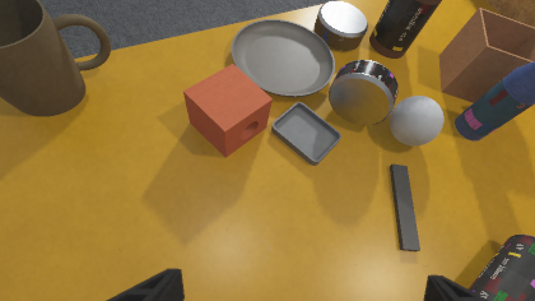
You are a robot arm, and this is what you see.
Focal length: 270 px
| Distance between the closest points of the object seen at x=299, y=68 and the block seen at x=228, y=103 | 2.5 centimeters |
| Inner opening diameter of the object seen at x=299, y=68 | 14.8 centimeters |
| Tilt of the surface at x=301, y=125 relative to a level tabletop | 0 deg |
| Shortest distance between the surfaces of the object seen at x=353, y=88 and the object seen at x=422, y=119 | 0.6 centimeters |
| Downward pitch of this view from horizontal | 60 deg |
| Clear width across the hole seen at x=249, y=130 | 2.9 centimeters |
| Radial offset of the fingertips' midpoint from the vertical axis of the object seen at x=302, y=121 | 20.3 centimeters |
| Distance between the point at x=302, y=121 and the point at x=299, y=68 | 9.9 centimeters |
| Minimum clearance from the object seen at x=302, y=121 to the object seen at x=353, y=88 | 2.3 centimeters |
